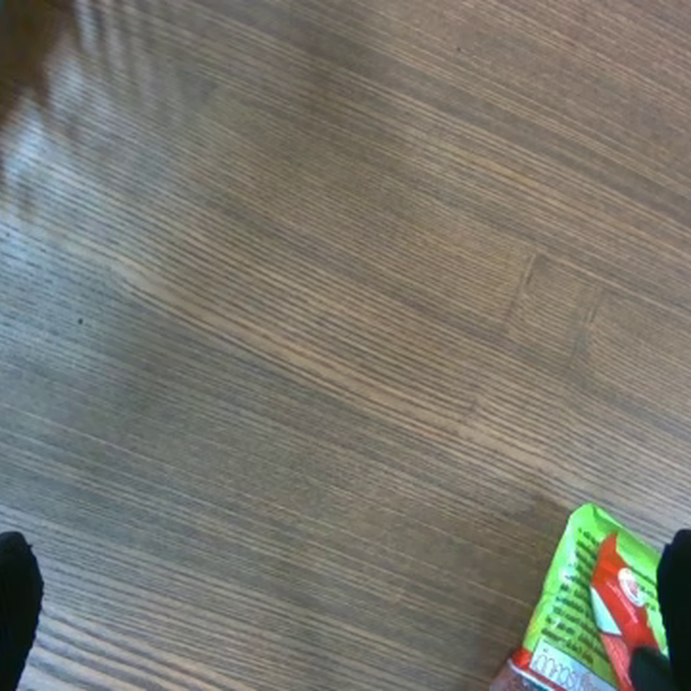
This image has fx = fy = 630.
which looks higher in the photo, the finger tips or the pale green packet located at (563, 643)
The finger tips are higher in the photo.
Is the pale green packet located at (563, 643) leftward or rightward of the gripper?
Easy: right.
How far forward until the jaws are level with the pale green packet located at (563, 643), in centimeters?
Close to 10.0 cm.
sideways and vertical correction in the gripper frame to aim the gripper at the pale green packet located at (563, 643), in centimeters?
The gripper should go 8.4 cm to the right and 14.3 cm down.
